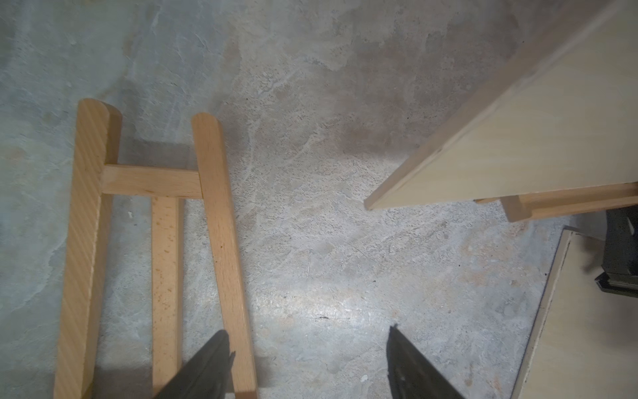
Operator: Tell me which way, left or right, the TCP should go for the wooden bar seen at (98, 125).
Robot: For the wooden bar seen at (98, 125), it's left.
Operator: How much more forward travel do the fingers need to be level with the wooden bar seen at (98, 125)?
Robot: I'd say 85 mm.
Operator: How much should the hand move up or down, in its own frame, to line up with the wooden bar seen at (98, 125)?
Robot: Move the gripper 69 mm up.
